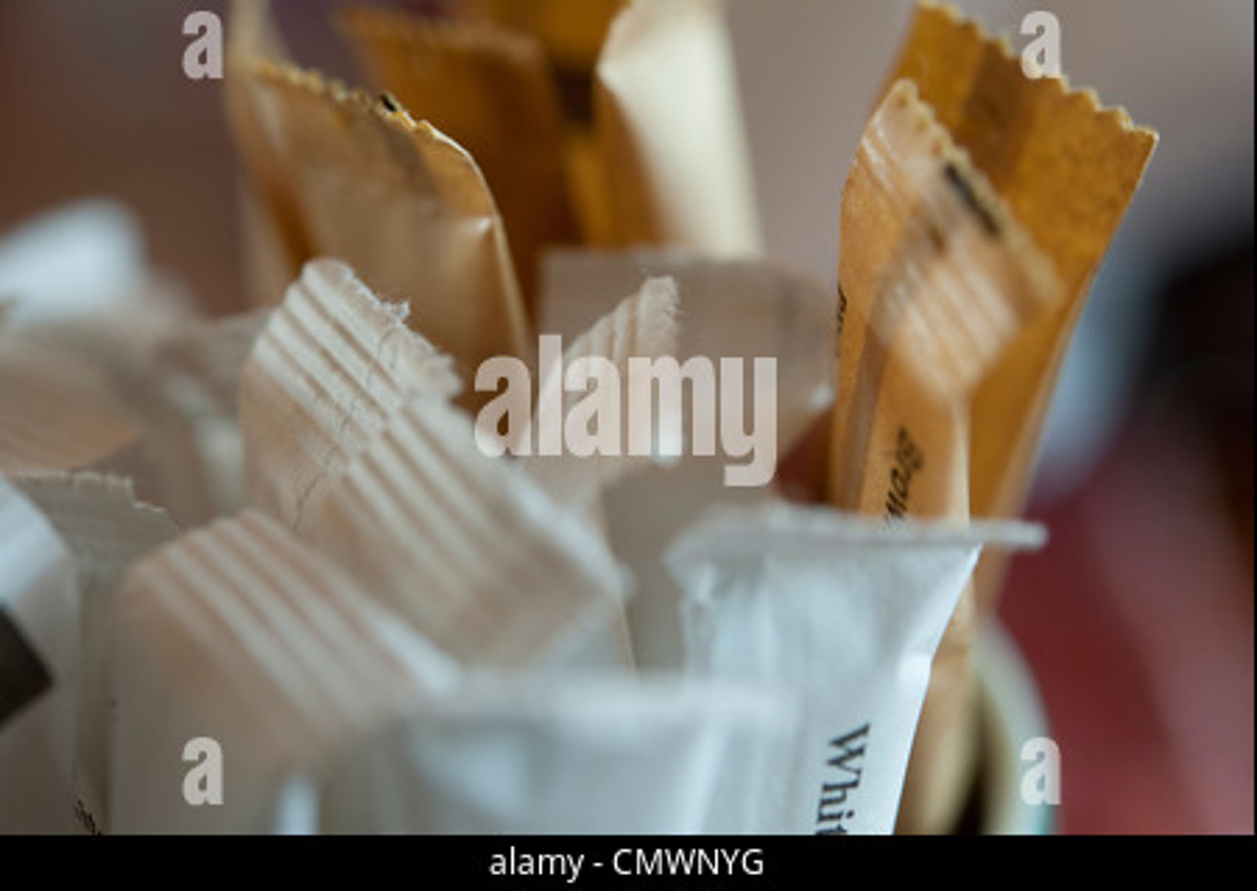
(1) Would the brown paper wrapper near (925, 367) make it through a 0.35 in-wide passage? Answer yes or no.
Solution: no
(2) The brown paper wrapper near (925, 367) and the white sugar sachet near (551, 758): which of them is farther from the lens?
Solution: The brown paper wrapper is the more distant one.
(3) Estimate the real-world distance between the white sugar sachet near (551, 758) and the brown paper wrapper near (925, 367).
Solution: Roughly 1.9 in in a straight line.
